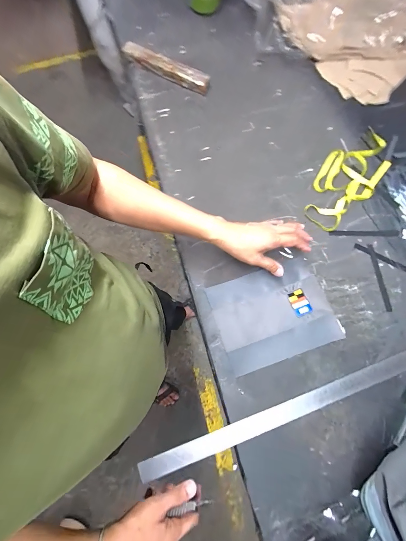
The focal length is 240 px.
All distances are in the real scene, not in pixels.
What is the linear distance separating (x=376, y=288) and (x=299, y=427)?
310 millimetres

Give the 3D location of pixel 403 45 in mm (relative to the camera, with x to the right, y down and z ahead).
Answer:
(570, -642, 689)

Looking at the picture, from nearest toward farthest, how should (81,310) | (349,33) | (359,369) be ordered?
1. (81,310)
2. (359,369)
3. (349,33)

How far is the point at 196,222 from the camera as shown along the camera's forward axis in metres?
0.41

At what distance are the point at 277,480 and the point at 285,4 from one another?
132.0 centimetres

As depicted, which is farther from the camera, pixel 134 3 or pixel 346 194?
pixel 134 3

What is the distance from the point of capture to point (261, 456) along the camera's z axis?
16.16 inches

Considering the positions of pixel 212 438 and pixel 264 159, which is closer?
pixel 212 438

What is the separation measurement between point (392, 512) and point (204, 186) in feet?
2.04

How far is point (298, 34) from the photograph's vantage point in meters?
0.73

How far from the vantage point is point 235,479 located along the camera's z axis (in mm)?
1151

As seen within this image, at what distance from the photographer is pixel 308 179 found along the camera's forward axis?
1.872ft

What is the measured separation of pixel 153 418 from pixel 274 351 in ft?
3.38

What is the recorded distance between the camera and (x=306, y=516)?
1.258 feet

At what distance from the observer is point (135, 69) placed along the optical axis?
0.70 meters

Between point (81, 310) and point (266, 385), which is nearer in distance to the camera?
point (81, 310)

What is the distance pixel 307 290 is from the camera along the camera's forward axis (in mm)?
488

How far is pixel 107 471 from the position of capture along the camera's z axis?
113.4 cm

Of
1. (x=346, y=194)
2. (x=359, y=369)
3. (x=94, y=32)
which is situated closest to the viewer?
(x=359, y=369)

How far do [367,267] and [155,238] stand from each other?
1180 millimetres

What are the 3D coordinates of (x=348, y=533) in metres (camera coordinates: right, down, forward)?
(0.215, 0.390, 0.357)

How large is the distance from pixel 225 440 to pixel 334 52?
3.416ft

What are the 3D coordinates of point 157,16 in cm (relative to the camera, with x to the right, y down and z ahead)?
(-14.7, -82.8, 78.9)
